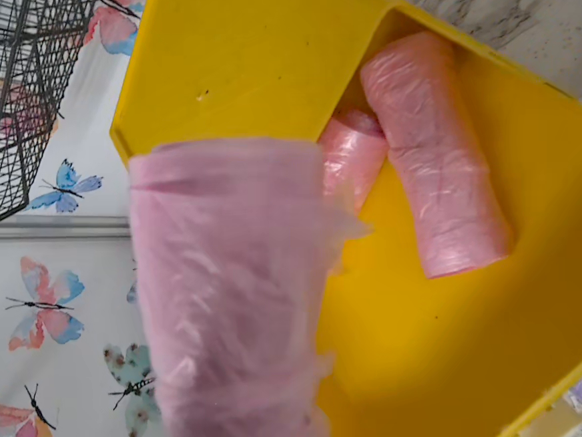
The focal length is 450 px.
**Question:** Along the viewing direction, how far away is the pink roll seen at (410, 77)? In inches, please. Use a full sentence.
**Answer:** The range from the camera to the pink roll seen at (410, 77) is 8.0 in.

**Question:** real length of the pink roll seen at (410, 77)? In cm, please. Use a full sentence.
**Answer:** The longest side of the pink roll seen at (410, 77) is approximately 10.1 cm.

